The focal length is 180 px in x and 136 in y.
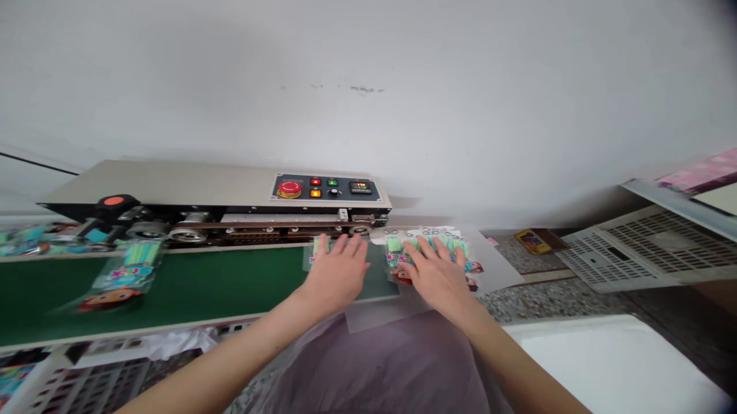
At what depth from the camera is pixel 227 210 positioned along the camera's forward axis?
0.336 meters

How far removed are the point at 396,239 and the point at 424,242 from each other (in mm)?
67

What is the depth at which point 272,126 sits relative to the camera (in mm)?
476

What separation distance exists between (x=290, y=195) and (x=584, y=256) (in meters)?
1.867

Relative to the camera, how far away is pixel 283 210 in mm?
347

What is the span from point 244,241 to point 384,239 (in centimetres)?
29.0

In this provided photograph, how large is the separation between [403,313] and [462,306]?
113mm

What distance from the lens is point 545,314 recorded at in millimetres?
913

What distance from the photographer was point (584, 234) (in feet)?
3.820

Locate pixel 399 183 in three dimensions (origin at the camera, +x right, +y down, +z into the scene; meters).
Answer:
(0.183, -0.150, 0.900)

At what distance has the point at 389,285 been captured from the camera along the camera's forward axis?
0.344 metres

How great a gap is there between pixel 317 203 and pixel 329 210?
0.034 m

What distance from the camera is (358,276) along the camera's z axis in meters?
0.251

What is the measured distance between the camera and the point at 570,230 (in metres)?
1.296

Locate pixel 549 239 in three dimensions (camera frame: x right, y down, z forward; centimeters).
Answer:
(136.4, 31.9, 130.8)

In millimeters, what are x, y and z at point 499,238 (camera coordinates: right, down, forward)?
(977, 306, 1280)

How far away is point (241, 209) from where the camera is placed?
334 millimetres
